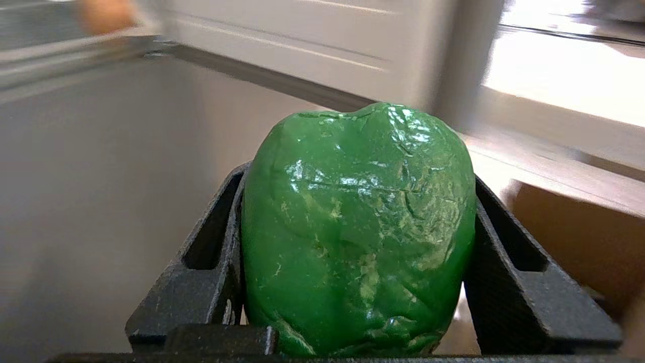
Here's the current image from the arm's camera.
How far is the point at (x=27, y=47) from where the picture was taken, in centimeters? 37.4 cm
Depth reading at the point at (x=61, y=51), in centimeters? 39.3 cm
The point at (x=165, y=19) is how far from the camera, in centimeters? 44.6 cm
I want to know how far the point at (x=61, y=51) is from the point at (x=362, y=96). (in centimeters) 36.9 cm
